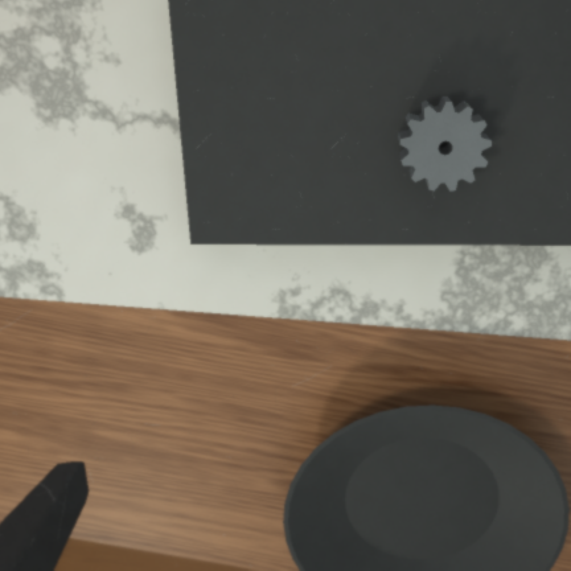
Compared with the jaws, the spot at pixel (120,56) is off to the left.
Distance from the claw tips to the box at (389,42) is estimated at two hundred thirty-three millimetres.
Pointing the TCP at the gear at (451,155) means moving it in the image up.
Given the plate at (426,497) and the spot at pixel (287,122), the closer one to the gripper is the spot at pixel (287,122).
The left-right offset of the gear at (451,155) with respect to the end effector is fifty-one millimetres right.
The approach depth from the fingertips to the gear at (451,155) is about two hundred nine millimetres.
